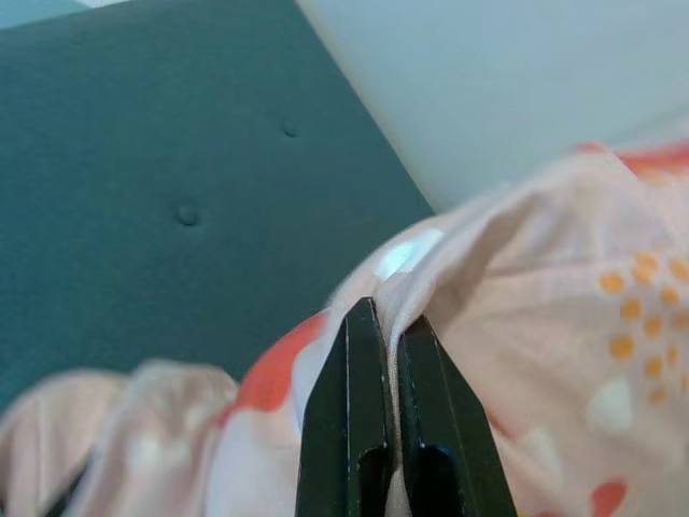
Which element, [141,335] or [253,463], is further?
[141,335]

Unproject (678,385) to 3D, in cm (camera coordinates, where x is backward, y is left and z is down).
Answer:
(-12.6, -9.7, 4.0)

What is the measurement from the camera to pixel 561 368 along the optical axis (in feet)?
0.385

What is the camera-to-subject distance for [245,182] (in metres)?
0.458

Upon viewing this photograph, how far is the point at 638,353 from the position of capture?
122 millimetres

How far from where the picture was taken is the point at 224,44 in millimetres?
505

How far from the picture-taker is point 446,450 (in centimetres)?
6.6

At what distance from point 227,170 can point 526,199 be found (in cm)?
37.7

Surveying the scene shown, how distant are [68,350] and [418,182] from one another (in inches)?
20.89

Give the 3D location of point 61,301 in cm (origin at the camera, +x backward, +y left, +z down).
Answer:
(-30.3, 20.6, 3.7)

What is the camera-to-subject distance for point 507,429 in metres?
0.109

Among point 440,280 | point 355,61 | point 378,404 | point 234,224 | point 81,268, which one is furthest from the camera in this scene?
point 355,61

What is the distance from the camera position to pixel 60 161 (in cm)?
33.9

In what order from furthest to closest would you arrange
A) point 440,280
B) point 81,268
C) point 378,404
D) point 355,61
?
point 355,61, point 81,268, point 440,280, point 378,404

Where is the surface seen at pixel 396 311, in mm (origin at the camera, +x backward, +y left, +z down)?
(-95, -10, 14)

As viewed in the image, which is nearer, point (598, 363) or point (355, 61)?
point (598, 363)

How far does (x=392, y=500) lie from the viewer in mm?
70

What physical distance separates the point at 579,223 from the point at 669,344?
43 millimetres

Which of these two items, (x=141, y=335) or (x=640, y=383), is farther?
(x=141, y=335)

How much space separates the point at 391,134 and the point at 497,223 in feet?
1.866

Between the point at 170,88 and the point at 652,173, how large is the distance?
0.431 m

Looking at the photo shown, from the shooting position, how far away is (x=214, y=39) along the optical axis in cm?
49.7

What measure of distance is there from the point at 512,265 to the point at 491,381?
0.108 ft
